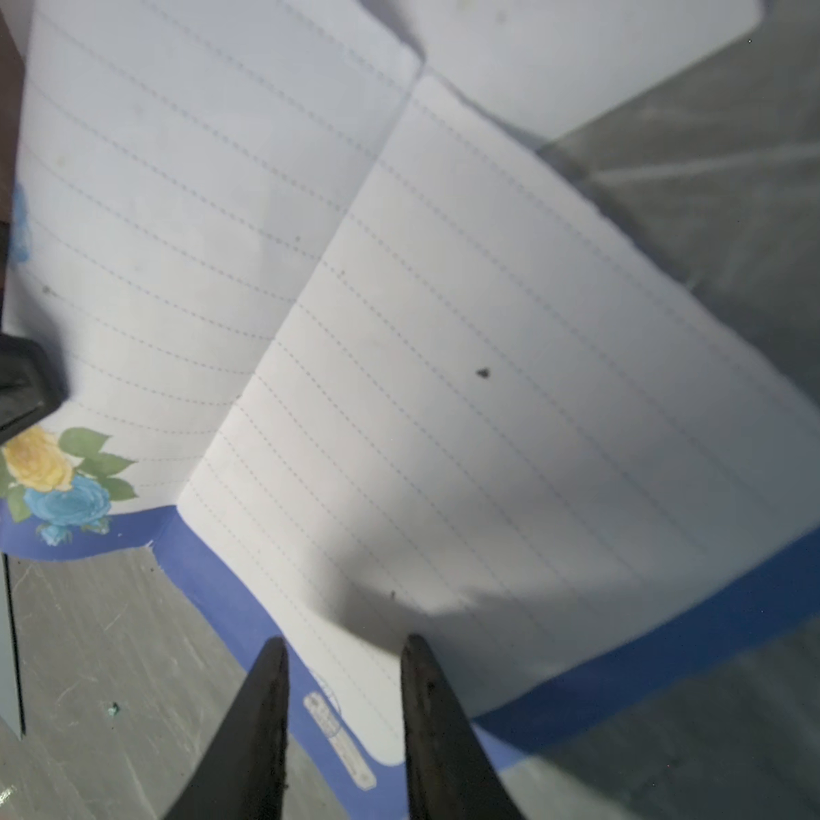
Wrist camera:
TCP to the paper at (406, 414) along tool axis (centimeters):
1.3
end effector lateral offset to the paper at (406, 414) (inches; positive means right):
0.4
